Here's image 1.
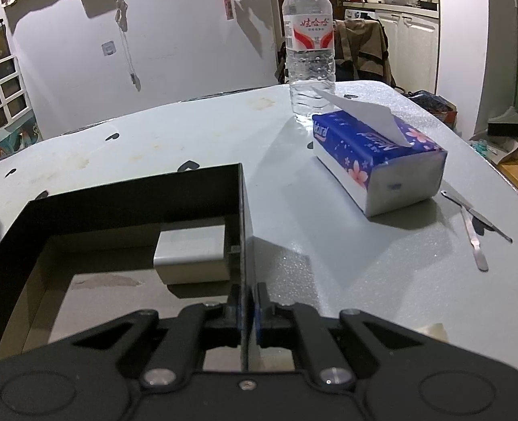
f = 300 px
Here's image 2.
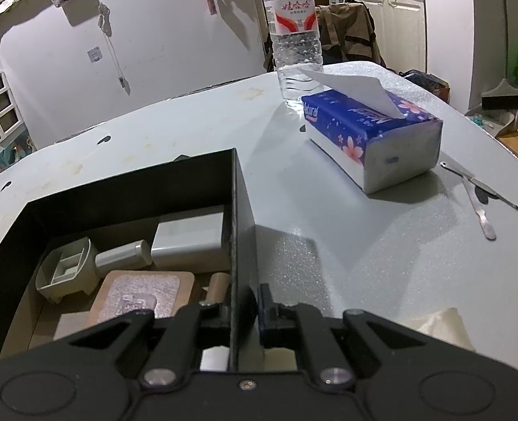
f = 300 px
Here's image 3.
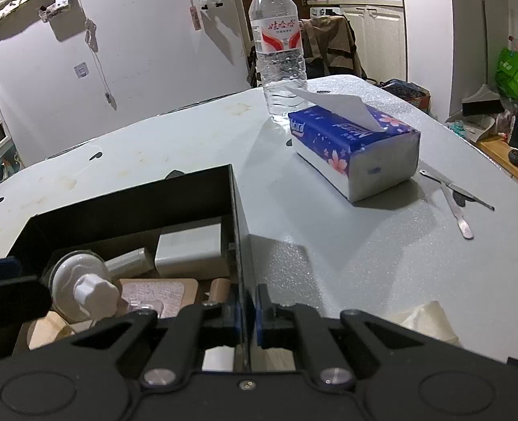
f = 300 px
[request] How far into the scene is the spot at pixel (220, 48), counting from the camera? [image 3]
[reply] I'd estimate 40.6 inches.
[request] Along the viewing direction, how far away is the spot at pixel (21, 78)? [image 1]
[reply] It's roughly 35.6 inches from the lens.
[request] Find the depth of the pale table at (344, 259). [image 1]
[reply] About 8.3 inches.
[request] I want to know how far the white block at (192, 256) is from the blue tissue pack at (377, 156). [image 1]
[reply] I'd say 6.0 inches.
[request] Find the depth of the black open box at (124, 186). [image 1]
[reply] 8.1 inches, roughly.
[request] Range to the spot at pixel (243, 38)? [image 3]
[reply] 40.4 inches.
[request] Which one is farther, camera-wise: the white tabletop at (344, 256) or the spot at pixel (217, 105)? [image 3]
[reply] My answer is the spot at pixel (217, 105).
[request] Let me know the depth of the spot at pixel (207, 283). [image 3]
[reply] Depth: 8.1 inches.
